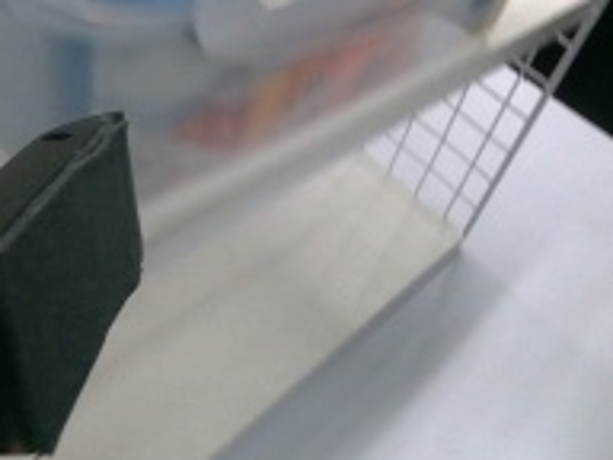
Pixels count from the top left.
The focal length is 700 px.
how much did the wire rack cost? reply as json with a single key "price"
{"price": "can't tell from the photo"}
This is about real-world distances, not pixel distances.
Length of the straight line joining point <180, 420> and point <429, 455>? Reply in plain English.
Approximately 13.0 centimetres.
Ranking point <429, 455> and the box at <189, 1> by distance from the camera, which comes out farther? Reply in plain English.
Farther: point <429, 455>
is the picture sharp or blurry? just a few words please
pretty blurry and soft
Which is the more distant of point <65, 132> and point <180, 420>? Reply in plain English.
That would be point <180, 420>.
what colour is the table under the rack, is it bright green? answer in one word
white
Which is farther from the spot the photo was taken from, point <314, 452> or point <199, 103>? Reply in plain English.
That would be point <314, 452>.
